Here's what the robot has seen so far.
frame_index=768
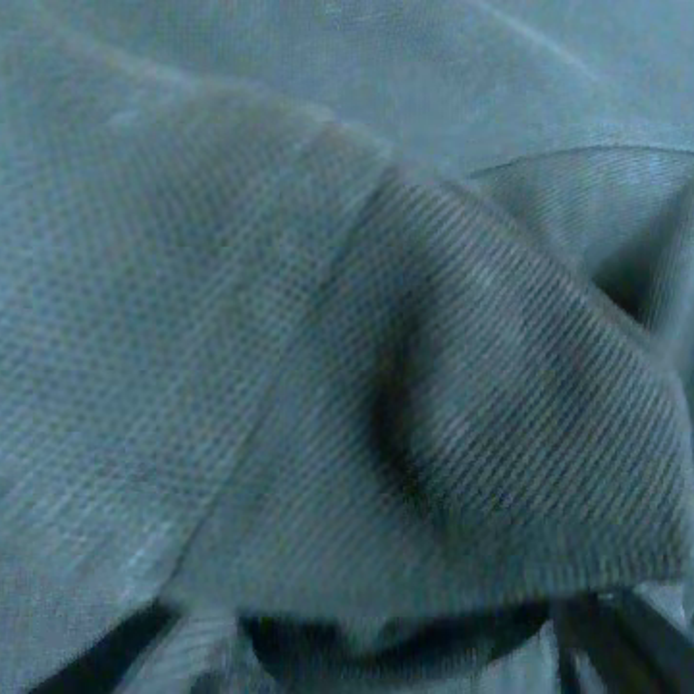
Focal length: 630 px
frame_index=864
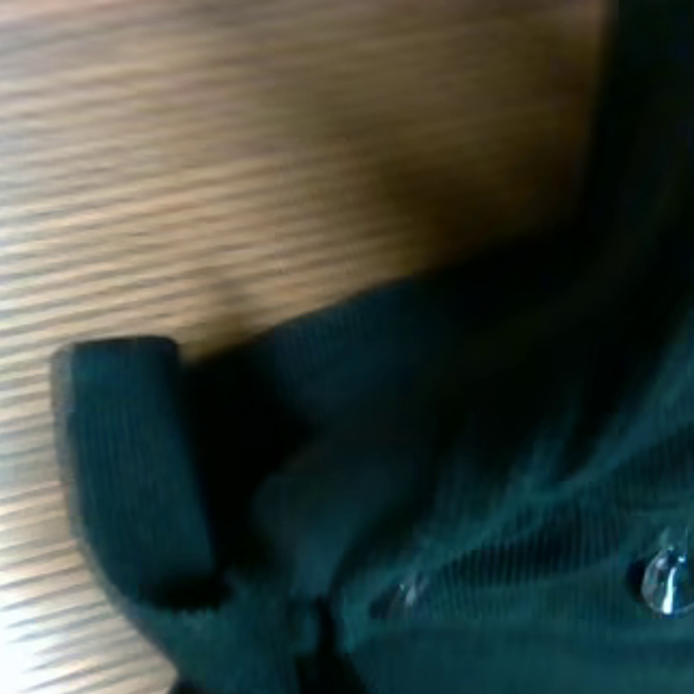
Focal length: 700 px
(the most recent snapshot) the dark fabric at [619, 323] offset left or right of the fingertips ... right 5.2 cm
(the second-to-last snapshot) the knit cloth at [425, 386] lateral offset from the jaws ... right 0.4 cm
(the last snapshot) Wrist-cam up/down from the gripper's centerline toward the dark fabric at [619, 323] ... up
